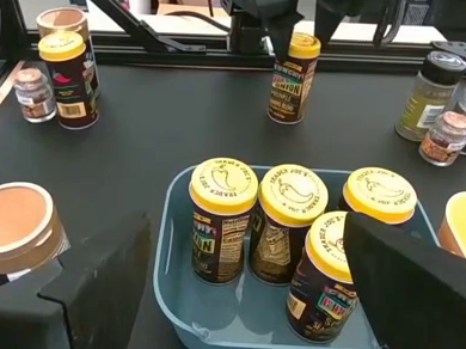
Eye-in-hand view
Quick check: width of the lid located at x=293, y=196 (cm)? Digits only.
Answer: 4.8
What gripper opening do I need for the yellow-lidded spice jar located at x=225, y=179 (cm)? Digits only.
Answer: 4.1
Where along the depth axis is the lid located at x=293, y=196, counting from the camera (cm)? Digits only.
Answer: 27.8
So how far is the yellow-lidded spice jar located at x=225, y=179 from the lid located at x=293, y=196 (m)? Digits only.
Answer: 0.050
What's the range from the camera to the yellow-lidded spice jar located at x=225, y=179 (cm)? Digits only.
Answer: 28.2
